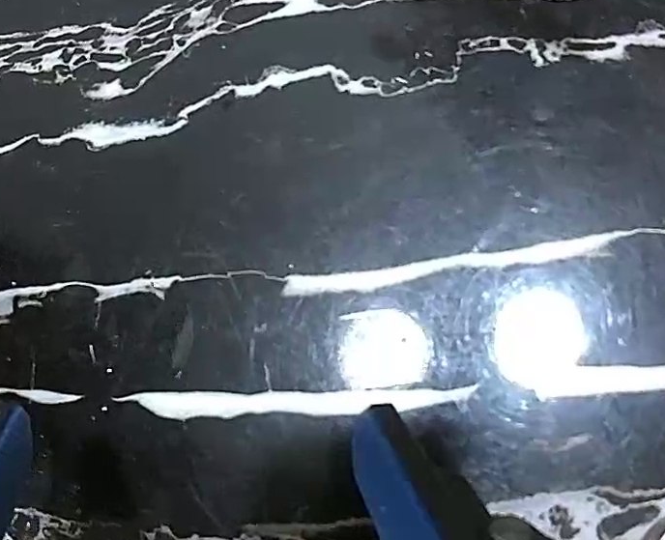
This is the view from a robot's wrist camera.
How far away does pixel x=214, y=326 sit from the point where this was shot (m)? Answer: It's about 0.149 m away.
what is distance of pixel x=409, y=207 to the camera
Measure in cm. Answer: Depth: 15.0 cm.
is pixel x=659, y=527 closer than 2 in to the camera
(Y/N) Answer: N
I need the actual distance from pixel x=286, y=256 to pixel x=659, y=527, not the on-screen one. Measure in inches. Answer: Just about 4.7 in.
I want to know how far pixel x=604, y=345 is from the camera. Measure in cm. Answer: Looks like 13.4 cm.
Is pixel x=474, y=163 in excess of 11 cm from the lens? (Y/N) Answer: Y
